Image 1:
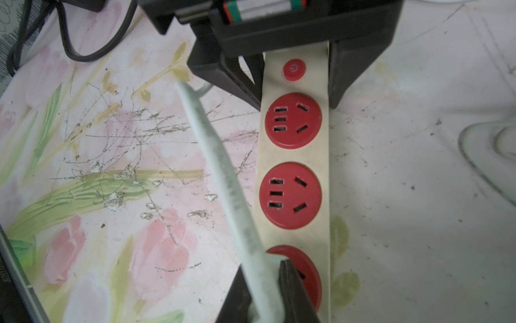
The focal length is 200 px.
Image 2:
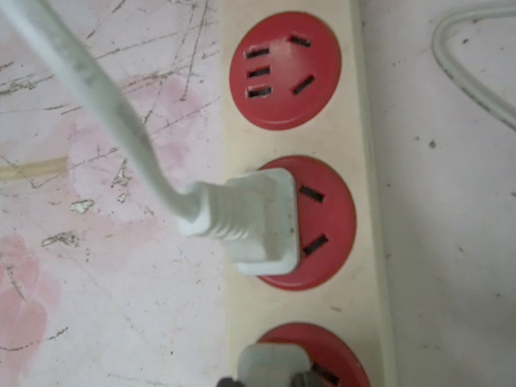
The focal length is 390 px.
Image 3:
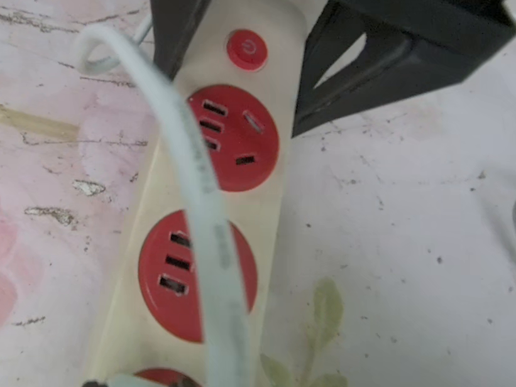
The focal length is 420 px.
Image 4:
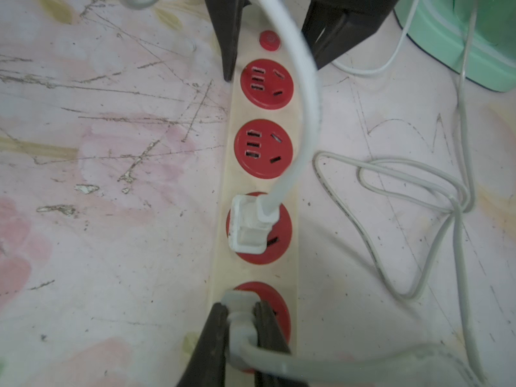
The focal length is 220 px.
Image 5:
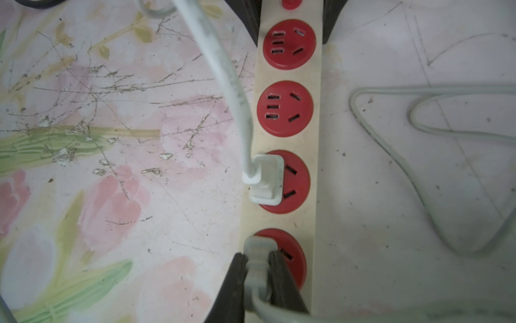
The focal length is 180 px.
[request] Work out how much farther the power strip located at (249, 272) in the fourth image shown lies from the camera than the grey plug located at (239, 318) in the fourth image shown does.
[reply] around 2.9 cm
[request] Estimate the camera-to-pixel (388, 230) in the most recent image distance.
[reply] around 12.4 cm
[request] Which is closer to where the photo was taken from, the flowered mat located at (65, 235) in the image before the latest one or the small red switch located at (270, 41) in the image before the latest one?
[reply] the flowered mat
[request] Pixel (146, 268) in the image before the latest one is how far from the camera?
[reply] around 12.5 cm
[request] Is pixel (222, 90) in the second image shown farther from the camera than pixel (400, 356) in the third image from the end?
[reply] no
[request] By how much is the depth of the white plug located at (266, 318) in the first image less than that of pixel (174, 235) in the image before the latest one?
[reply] 7.0 cm
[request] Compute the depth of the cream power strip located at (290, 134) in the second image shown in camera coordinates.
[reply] around 11.9 cm
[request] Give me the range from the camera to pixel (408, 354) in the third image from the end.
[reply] around 19.7 cm
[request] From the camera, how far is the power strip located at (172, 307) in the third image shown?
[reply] around 10.9 cm
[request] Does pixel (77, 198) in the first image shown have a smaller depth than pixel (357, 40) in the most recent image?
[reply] no
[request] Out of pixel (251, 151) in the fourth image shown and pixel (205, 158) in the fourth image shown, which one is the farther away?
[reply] pixel (205, 158) in the fourth image shown
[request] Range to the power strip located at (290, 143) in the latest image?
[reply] around 11.2 cm
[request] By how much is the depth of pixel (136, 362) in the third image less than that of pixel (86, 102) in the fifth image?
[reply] 9.0 cm
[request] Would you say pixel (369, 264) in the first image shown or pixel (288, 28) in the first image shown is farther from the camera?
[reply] pixel (369, 264) in the first image shown
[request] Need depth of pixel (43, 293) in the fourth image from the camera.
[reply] around 10.6 cm
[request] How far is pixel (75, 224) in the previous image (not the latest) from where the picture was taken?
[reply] around 11.8 cm
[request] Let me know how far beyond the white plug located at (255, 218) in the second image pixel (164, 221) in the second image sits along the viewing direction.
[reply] around 6.7 cm
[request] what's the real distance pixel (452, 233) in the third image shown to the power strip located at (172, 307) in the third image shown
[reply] around 14.9 cm
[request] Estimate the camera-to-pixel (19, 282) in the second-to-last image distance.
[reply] around 10.4 cm
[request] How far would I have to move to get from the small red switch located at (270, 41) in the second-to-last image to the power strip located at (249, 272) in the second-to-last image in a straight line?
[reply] around 15.0 cm
